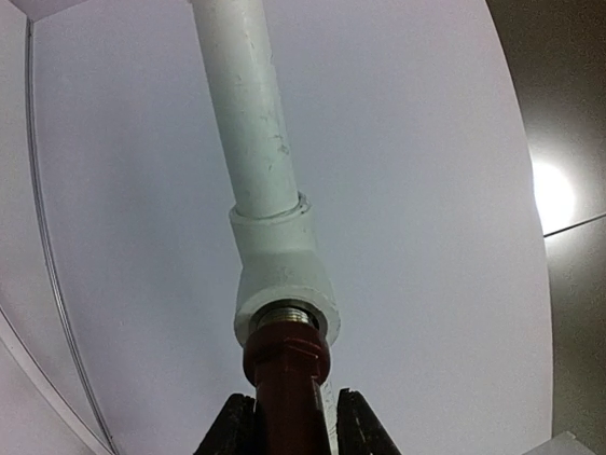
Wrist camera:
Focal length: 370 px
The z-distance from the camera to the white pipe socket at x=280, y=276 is 12.5 cm.
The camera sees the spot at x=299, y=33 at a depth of 59.4 cm.
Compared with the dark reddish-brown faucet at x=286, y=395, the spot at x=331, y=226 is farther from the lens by 52.4 cm.
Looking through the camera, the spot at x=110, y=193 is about 57.7 cm away.
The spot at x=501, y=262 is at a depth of 64.7 cm.
